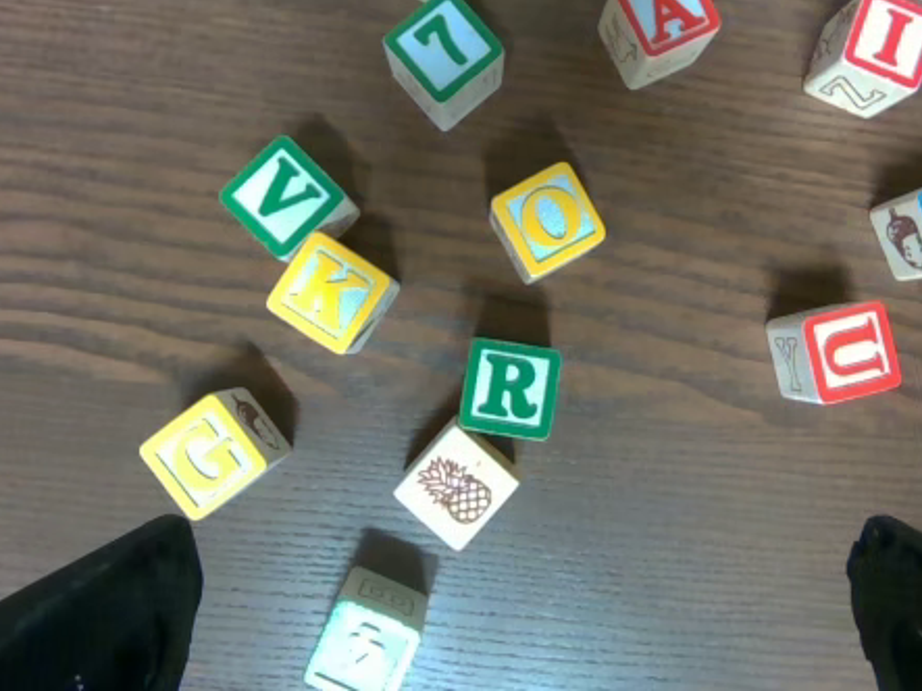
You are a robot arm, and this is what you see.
**After turning the picture upside down, would the yellow-edged block seen at (548, 225) end up nearer the top edge than the pineapple block seen at (456, 490)?**
No

**If the image is read out row by row starting from the top, is the yellow-edged block seen at (548, 225) reached before the pineapple block seen at (456, 490)?**
Yes

